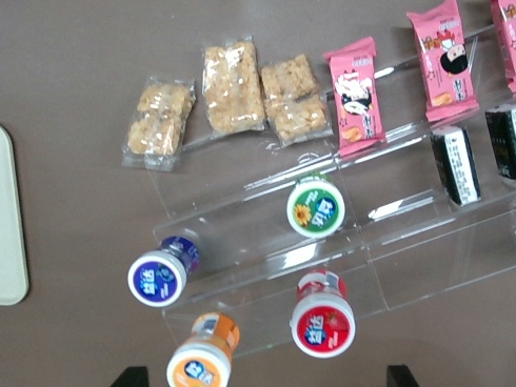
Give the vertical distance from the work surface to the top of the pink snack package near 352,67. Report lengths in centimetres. 6.5cm
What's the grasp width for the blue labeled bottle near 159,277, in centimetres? 5.1cm
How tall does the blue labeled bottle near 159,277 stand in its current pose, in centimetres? 16.9cm
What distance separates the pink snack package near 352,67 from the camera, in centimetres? 45.0cm
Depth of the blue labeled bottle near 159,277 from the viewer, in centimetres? 40.5cm
